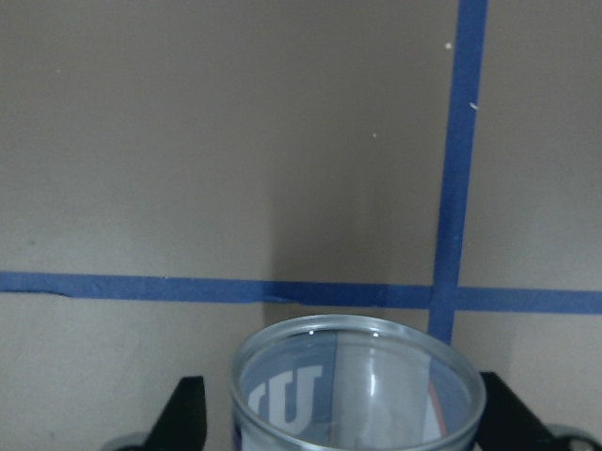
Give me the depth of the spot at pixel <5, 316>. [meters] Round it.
Roughly 0.17 m.
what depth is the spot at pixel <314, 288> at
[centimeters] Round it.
I'd estimate 17 cm.
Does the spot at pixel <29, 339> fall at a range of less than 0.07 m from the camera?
No.
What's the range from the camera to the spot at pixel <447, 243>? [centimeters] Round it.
Its depth is about 17 cm.
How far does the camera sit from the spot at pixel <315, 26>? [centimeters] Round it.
It's about 15 cm away.
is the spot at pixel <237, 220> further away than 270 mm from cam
No.
